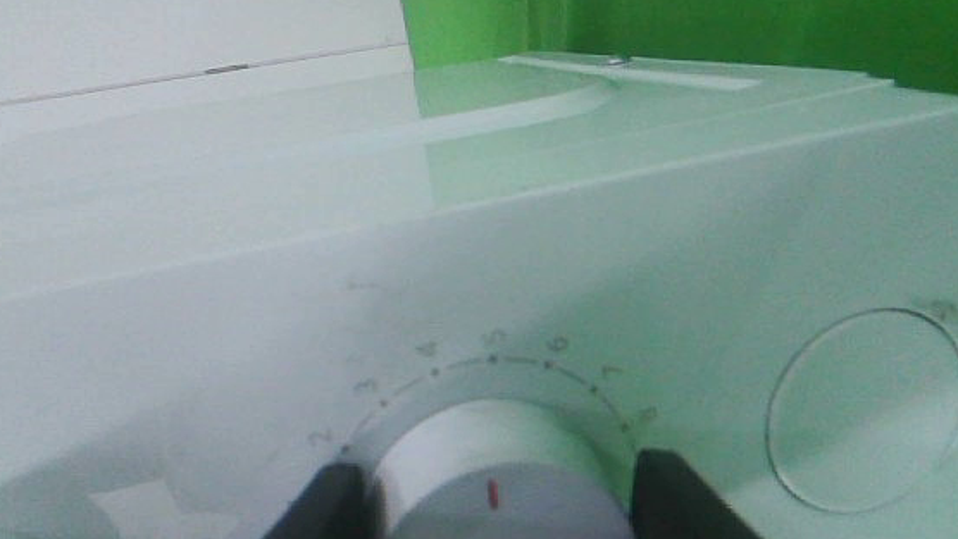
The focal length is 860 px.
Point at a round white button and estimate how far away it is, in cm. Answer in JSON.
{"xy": [869, 407], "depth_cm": 13.5}
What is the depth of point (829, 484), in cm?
13.7
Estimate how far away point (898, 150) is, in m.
0.126
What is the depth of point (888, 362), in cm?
13.4
